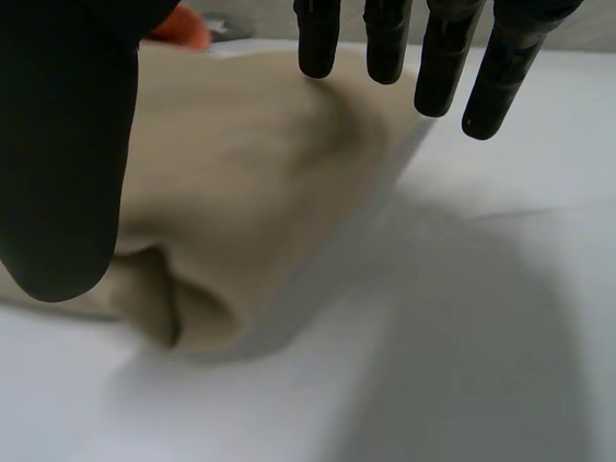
Query: Which is further off, the orange towel near x=178, y=25 or pixel x=318, y=365?
Result: The orange towel near x=178, y=25
Query: I need to know which of pixel x=358, y=206 and pixel x=241, y=449 is farther from the camera.
Result: Pixel x=358, y=206
Query: Give me the range from the camera to pixel x=559, y=286.
Result: 15.1cm
Query: From the camera, how far is pixel x=476, y=260?
Result: 16.6cm
Query: Tell me the distance between the camera and pixel x=355, y=453.
Result: 10.3cm
